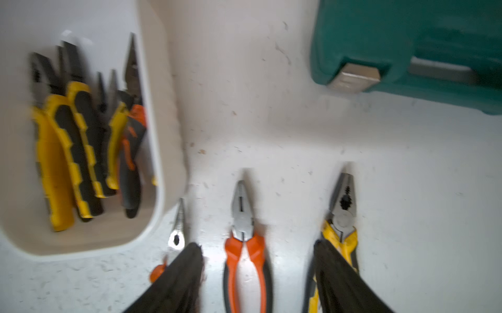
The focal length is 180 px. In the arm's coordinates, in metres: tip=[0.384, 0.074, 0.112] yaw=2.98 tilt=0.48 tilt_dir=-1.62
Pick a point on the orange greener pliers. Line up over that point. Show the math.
Orange greener pliers: at (243, 235)
Where the gripper would land: (259, 203)
Error right in the image ≈ -0.017 m
Error up in the image ≈ -0.030 m
Image right, in the arm's axes = (cos(yaw), sin(yaw)) = (cos(2.98), sin(2.98)) = (-0.987, 0.161)
Image up, in the arm's axes = (-sin(yaw), cos(yaw)) = (-0.161, -0.987)
Move = error right × image right + error up × image up = -0.017 × (-0.987, 0.161) + (-0.030) × (-0.161, -0.987) = (0.022, 0.027) m
Target = tip + move = (0.384, 0.074) + (0.022, 0.027) = (0.406, 0.101) m
Distance to move = √(0.022² + 0.027²) = 0.035 m
Lined up to begin with (within 0.02 m)? 0.035 ≥ 0.02, so no
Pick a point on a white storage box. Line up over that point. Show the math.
White storage box: at (96, 24)
Where the gripper would land: (259, 203)
Error right in the image ≈ -0.194 m
Error up in the image ≈ 0.194 m
Image right, in the arm's axes = (cos(yaw), sin(yaw)) = (cos(2.98), sin(2.98)) = (-0.987, 0.161)
Image up, in the arm's axes = (-sin(yaw), cos(yaw)) = (-0.161, -0.987)
Move = error right × image right + error up × image up = -0.194 × (-0.987, 0.161) + 0.194 × (-0.161, -0.987) = (0.160, -0.223) m
Target = tip + move = (0.384, 0.074) + (0.160, -0.223) = (0.544, -0.149) m
Distance to move = √(0.160² + (-0.223)²) = 0.274 m
Lined up to begin with (within 0.02 m)? 0.274 ≥ 0.02, so no
